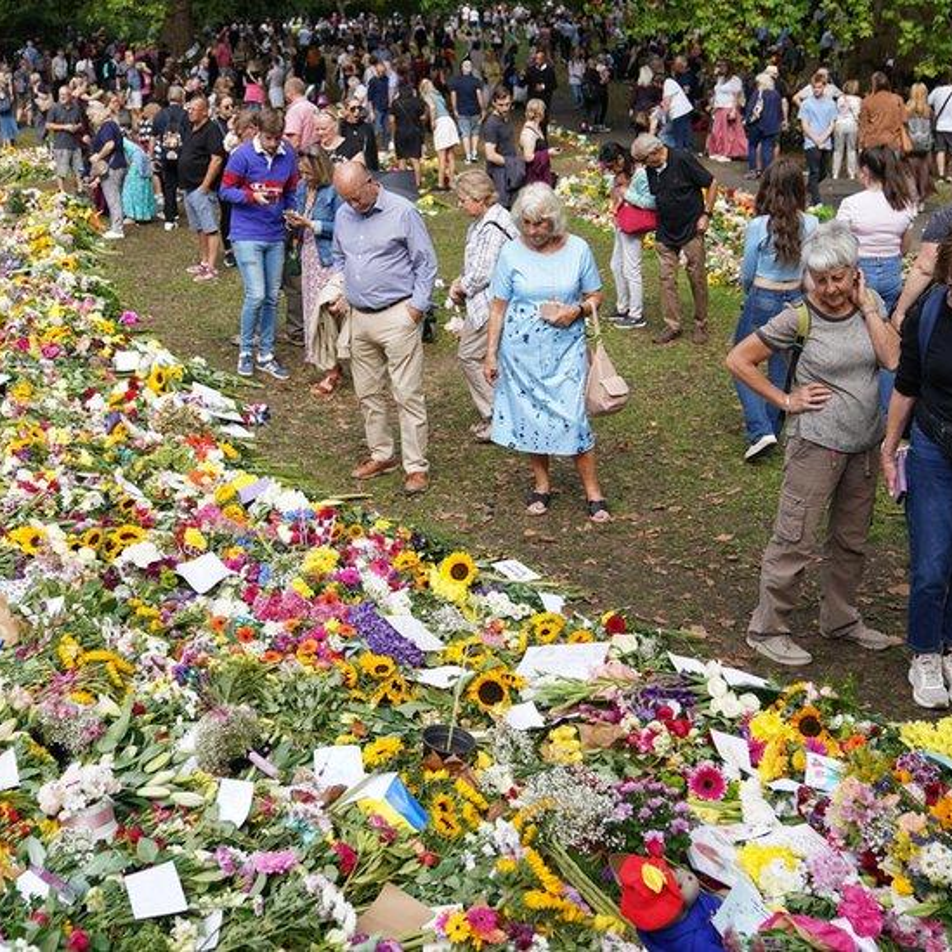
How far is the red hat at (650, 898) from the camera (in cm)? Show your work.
Edges: (650, 856), (650, 932)
Actual size ≈ 21.6 cm
Apparent size = 932 − 856 = 76 px
Focal length ≈ 1520 px
Depth = focal length × actual size ÷ apparent size = 1520 × 21.6 ÷ 76 = 432.0 cm
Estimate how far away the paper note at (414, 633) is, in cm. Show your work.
Edges: (392, 614), (439, 651)
Actual size ≈ 25.2 cm
Apparent size = √((439 − 392)² + (651 − 614)²) = 60 px
Depth = focal length × actual size ÷ apparent size = 1520 × 25.2 ÷ 60 = 638.4 cm
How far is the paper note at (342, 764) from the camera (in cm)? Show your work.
Edges: (312, 767), (364, 767)
Actual size ≈ 18.1 cm
Apparent size = 364 − 312 = 52 px
Depth = focal length × actual size ÷ apparent size = 1520 × 18.1 ÷ 52 = 529.1 cm
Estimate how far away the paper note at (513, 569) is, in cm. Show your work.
Edges: (491, 566), (541, 579)
Actual size ≈ 25.3 cm
Apparent size = √((541 − 491)² + (579 − 566)²) = 52 px
Depth = focal length × actual size ÷ apparent size = 1520 × 25.3 ÷ 52 = 739.5 cm
